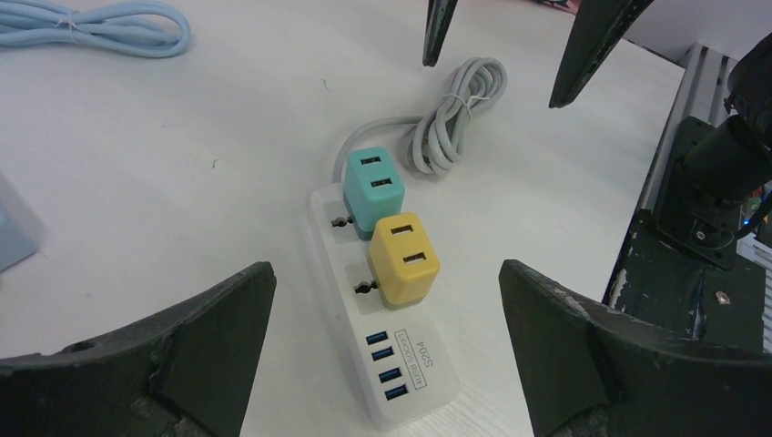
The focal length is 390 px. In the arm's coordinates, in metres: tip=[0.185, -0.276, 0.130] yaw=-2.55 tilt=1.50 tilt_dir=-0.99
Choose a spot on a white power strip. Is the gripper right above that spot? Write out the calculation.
White power strip: at (392, 337)
Where the gripper would land: (367, 344)
Gap right in the image ≈ 0.014 m
Gap up in the image ≈ 0.005 m
Image right, in the arm's axes = (cos(yaw), sin(yaw)) = (cos(-2.55), sin(-2.55)) = (-0.830, -0.558)
Image up, in the arm's axes = (-sin(yaw), cos(yaw)) = (0.558, -0.830)
Move = gap right × image right + gap up × image up = 0.014 × (-0.830, -0.558) + 0.005 × (0.558, -0.830) = (-0.009, -0.012) m
New position = tip + move = (0.185, -0.276) + (-0.009, -0.012) = (0.176, -0.288) m
Length of the move = √((-0.009)² + (-0.012)²) = 0.015 m
Lined up (within 0.02 m)? 0.015 < 0.02, so yes
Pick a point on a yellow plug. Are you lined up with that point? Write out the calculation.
Yellow plug: at (403, 257)
Where the gripper would land: (367, 344)
Gap right in the image ≈ 0.015 m
Gap up in the image ≈ 0.032 m
Image right, in the arm's axes = (cos(yaw), sin(yaw)) = (cos(-2.55), sin(-2.55)) = (-0.830, -0.558)
Image up, in the arm's axes = (-sin(yaw), cos(yaw)) = (0.558, -0.830)
Move = gap right × image right + gap up × image up = 0.015 × (-0.830, -0.558) + 0.032 × (0.558, -0.830) = (0.005, -0.035) m
New position = tip + move = (0.185, -0.276) + (0.005, -0.035) = (0.190, -0.311) m
Length of the move = √(0.005² + (-0.035)²) = 0.035 m
Lined up (within 0.02 m)? 0.035 ≥ 0.02, so no
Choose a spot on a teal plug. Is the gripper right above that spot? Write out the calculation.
Teal plug: at (373, 188)
Where the gripper would land: (367, 344)
Gap right in the image ≈ -0.003 m
Gap up in the image ≈ 0.074 m
Image right, in the arm's axes = (cos(yaw), sin(yaw)) = (cos(-2.55), sin(-2.55)) = (-0.830, -0.558)
Image up, in the arm's axes = (-sin(yaw), cos(yaw)) = (0.558, -0.830)
Move = gap right × image right + gap up × image up = -0.003 × (-0.830, -0.558) + 0.074 × (0.558, -0.830) = (0.044, -0.060) m
New position = tip + move = (0.185, -0.276) + (0.044, -0.060) = (0.229, -0.336) m
Length of the move = √(0.044² + (-0.060)²) = 0.074 m
Lined up (within 0.02 m)? 0.074 ≥ 0.02, so no
